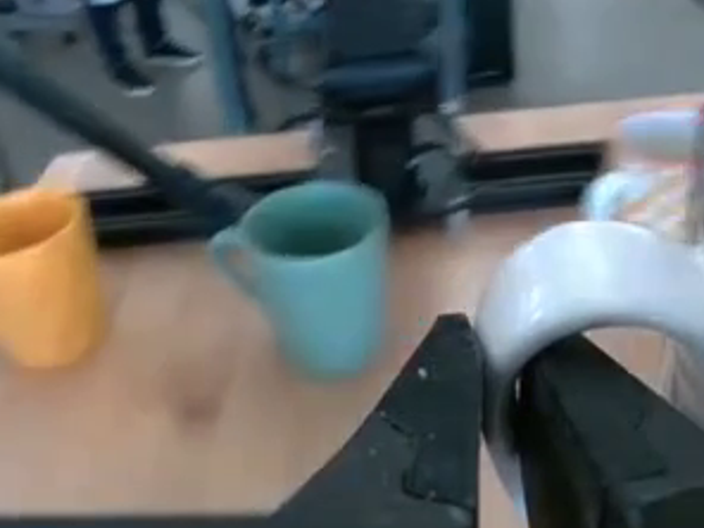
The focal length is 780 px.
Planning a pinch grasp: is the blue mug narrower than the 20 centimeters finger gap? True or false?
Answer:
True
